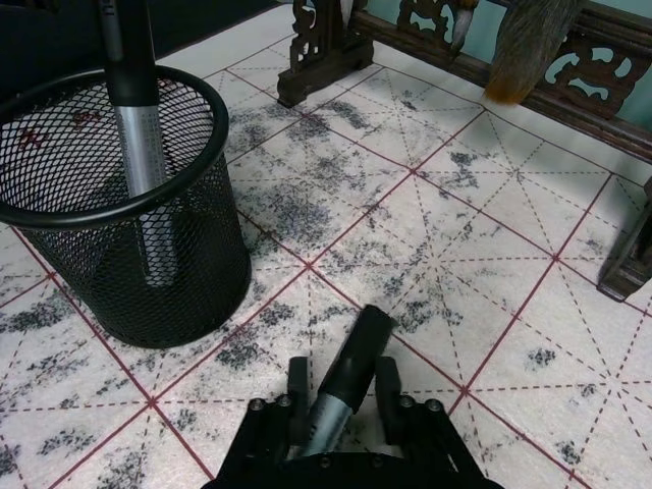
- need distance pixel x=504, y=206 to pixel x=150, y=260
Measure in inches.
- 8.3 inches
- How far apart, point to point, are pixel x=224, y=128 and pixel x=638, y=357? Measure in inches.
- 8.6 inches
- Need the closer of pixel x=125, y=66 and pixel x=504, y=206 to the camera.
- pixel x=125, y=66
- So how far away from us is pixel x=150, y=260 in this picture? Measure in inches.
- 5.8 inches
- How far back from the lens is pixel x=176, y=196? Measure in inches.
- 5.1 inches
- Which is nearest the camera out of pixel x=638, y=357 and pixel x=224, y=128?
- pixel x=224, y=128
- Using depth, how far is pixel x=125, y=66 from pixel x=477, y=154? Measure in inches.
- 8.9 inches
